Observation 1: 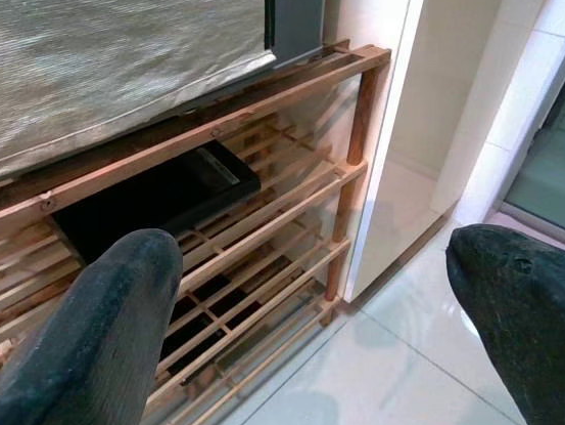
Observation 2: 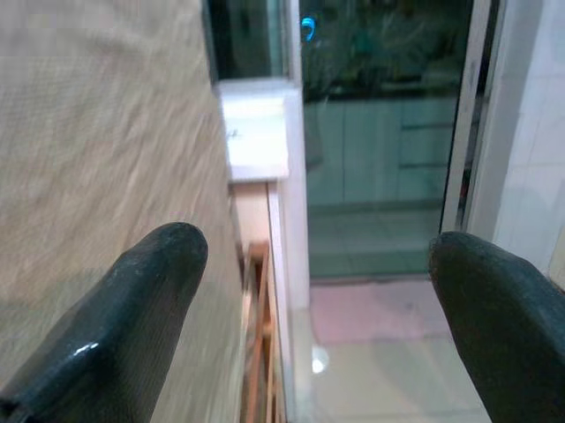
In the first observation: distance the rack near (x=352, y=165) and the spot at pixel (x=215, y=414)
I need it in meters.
0.545 m
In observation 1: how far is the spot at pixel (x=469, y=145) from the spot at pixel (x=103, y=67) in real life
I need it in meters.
0.841 m
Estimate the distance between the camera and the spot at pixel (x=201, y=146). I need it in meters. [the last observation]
0.300 m
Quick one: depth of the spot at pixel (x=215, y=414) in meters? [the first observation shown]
0.788 m
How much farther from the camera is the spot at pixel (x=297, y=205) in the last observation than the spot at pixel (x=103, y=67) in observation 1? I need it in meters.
0.888 m
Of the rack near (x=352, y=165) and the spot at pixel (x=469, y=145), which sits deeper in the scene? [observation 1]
the spot at pixel (x=469, y=145)
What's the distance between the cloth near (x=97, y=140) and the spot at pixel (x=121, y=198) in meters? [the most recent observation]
0.028 m
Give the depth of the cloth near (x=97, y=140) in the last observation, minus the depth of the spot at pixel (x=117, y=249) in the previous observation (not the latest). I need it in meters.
0.064 m
